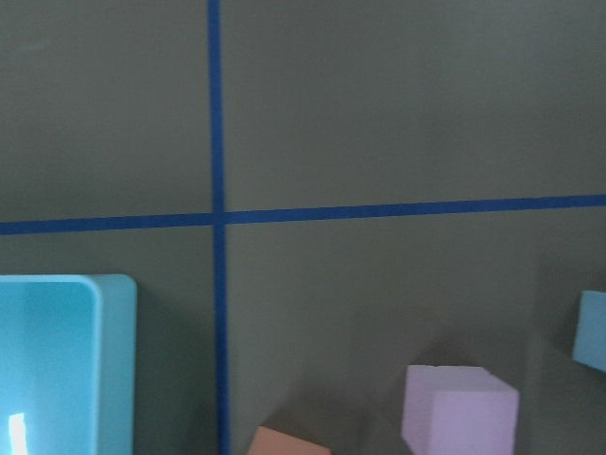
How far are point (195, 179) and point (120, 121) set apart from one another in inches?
2.94

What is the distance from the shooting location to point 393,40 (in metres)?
0.375

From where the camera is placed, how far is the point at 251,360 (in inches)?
14.36

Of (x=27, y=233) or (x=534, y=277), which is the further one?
(x=534, y=277)

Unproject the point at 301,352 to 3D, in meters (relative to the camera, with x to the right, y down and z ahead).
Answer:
(-0.002, 0.104, 0.368)

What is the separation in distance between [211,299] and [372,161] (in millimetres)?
174

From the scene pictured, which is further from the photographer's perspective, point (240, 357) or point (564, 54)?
point (564, 54)

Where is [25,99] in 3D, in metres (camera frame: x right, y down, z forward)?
(-0.219, -0.101, 0.351)

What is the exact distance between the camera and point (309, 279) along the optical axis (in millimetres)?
369

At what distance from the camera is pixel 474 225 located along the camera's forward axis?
0.381m

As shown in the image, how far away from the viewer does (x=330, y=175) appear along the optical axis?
1.216 ft

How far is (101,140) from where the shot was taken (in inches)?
13.99

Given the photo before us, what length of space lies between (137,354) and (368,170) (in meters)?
0.240

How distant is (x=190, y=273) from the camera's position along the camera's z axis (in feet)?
1.185

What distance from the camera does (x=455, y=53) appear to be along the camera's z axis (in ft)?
1.246

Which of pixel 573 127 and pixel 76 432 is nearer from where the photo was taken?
pixel 76 432

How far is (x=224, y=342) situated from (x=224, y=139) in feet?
0.542

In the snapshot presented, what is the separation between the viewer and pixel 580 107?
38.9 centimetres

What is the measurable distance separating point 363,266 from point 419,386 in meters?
0.102

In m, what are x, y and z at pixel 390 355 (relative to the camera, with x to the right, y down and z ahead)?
(0.073, 0.108, 0.374)

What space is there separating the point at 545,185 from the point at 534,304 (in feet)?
0.340
